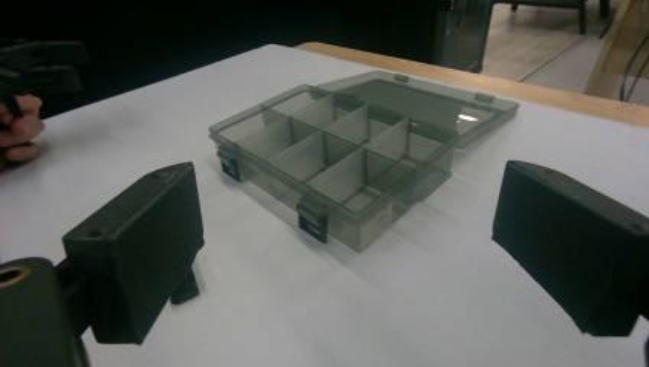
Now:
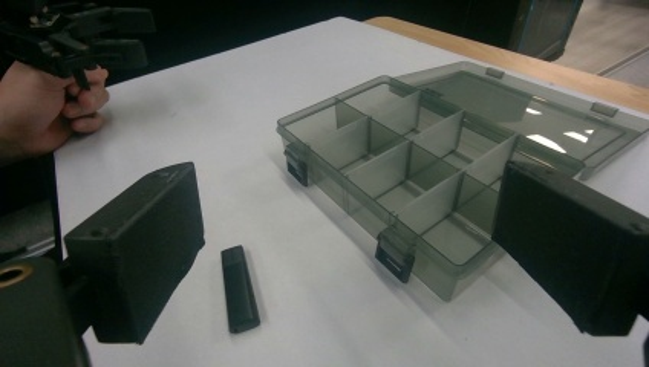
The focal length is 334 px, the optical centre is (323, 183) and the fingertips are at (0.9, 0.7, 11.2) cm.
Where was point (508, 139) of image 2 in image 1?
[401, 122]
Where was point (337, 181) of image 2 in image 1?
[262, 168]
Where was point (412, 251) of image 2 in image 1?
[324, 211]
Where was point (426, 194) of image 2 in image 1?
[334, 167]
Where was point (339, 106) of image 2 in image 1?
[265, 112]
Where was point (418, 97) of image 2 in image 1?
[332, 99]
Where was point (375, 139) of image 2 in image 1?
[298, 136]
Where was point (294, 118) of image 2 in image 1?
[225, 124]
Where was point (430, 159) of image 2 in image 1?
[347, 147]
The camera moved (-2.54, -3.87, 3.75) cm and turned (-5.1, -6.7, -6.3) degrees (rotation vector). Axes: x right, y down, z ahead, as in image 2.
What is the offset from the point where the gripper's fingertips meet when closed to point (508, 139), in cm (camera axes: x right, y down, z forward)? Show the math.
In image 1: (401, 122)
Lens distortion: small
Without the rotation = (401, 122) rotated by (5.1, 6.7, 6.3) degrees = (454, 100)
Disparity in x = 454 - 508 = -54 px
Pixels from centre = 454 - 323 = 131 px
Depth = (focal length * move right - pixels from centre * move ahead) / disparity = (334 * (-2.54) - 131 * 3.75) / (-54) = (-848.36 - 491.25) / (-54) = -1339.61 / (-54) = 24.8 cm
Right of the camera: about 13.9 cm
Down from the camera: about -3.2 cm
Offset = (right, down, depth) - fingertips = (13.9, -3.2, 24.8) - (0.9, 0.7, 11.2) = (13.0, -3.9, 13.6) cm
Would the fingertips close on that exact spot? no
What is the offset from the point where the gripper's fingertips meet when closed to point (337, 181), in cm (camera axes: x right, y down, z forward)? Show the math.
In image 1: (262, 168)
Lens distortion: small
Without the rotation = (262, 168) rotated by (5.1, 6.7, 6.3) degrees = (305, 134)
Disparity in y = 134 - 181 = -47 px
Pixels from centre = 134 - 183 = -49 px
Depth = (focal length * move down - pixels from centre * move ahead) / disparity = (334 * (-3.87) - (-49) * 3.75) / (-47) = (-1292.58 - (-183.75)) / (-47) = -1108.83 / (-47) = 23.6 cm
Right of the camera = (x - centre x) * depth / focal length = (337 - 323) * 23.6 / 334 = 1.0 cm
Down from the camera = (y - centre y) * depth / focal length = (181 - 183) * 23.6 / 334 = -0.1 cm
Offset = (right, down, depth) - fingertips = (1.0, -0.1, 23.6) - (0.9, 0.7, 11.2) = (0.1, -0.8, 12.4) cm
Would the fingertips close on that exact spot? no
